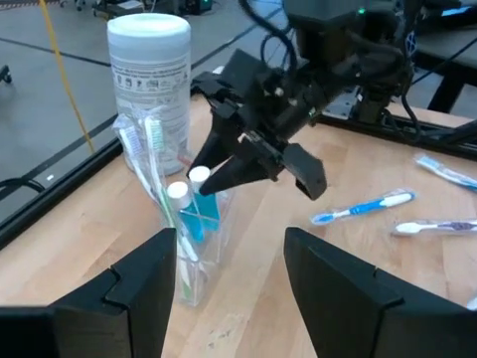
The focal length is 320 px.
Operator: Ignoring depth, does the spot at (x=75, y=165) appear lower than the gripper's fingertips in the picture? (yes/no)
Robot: No.
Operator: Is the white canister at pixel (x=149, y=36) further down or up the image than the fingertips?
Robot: Up.
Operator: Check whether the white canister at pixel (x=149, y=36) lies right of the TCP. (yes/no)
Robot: No.
